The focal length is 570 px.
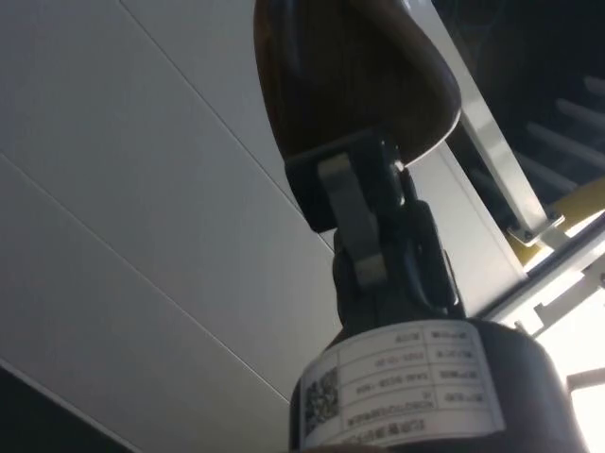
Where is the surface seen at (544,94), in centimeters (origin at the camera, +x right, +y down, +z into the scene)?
(105.2, -62.1, 253.5)

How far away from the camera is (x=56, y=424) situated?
1536 mm

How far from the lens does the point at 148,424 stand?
5.398 feet

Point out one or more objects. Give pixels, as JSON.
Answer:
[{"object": "cup", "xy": [355, 75]}]

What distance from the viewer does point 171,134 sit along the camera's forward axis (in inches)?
51.68

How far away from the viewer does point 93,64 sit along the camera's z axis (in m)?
1.21

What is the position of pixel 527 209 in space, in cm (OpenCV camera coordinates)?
(79.2, -9.5, 205.5)

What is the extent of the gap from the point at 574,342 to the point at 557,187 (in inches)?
29.11

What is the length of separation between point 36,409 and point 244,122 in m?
0.92

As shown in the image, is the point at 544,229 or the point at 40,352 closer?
the point at 40,352

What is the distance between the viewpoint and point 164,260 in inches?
56.69

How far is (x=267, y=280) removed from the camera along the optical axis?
155.1 cm

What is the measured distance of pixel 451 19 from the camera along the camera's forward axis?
2.27 meters

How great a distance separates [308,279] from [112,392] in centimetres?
60.9

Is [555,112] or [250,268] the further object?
[555,112]

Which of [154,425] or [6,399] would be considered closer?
[6,399]

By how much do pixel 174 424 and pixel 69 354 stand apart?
381mm

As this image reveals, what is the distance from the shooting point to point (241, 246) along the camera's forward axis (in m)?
1.48
